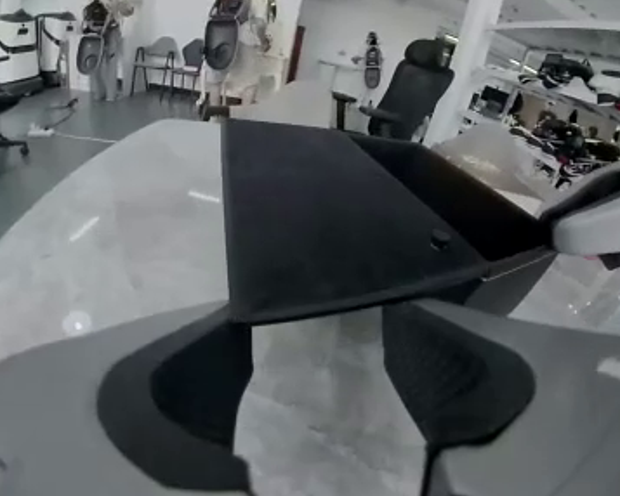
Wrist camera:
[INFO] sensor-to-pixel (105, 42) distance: 2.03 meters
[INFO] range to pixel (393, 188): 0.14 meters
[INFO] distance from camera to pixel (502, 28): 1.37 meters
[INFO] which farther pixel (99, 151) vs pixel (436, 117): Pixel (436, 117)
